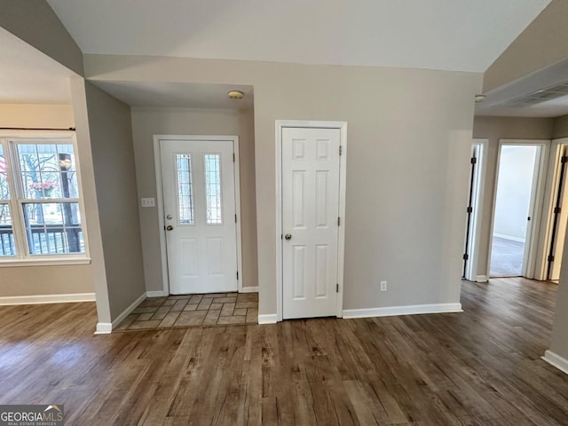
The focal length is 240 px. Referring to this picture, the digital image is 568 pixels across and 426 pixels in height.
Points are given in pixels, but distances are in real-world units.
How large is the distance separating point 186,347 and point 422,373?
202 centimetres

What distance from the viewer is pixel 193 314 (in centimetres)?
274

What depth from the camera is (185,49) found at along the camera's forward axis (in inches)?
84.1

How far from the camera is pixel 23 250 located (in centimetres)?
295

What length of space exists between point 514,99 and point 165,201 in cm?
433

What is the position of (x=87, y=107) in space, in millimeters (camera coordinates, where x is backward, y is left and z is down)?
(-2172, 1798, -962)

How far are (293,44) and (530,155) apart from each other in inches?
281

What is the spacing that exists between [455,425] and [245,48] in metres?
3.21

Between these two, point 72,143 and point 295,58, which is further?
point 72,143

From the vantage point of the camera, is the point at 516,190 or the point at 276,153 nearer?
the point at 276,153

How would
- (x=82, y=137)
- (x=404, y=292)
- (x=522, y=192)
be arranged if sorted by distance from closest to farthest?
(x=82, y=137)
(x=404, y=292)
(x=522, y=192)

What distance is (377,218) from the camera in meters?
2.57

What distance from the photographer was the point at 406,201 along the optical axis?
258 cm

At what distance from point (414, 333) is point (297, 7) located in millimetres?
3151

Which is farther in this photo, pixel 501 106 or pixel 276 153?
pixel 501 106

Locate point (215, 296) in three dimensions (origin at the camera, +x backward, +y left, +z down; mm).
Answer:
(-3195, 926, 1129)

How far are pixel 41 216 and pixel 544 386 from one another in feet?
17.1

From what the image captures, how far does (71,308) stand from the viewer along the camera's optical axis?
2.89m

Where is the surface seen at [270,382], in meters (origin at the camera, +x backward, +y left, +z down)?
(-1.80, 0.10, 1.28)

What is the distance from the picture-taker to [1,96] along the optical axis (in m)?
2.53

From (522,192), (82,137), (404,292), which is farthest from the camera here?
(522,192)

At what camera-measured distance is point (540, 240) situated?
3691 millimetres

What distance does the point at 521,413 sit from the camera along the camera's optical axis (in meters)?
1.53
